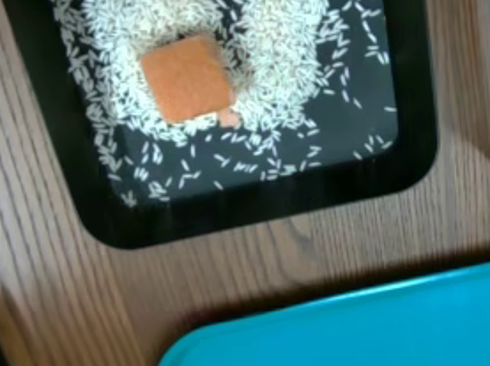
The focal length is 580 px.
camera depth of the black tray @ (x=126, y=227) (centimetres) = 32.2
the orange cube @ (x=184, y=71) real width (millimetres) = 36
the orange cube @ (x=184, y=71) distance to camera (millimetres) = 280
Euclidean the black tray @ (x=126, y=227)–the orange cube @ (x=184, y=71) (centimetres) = 9.5
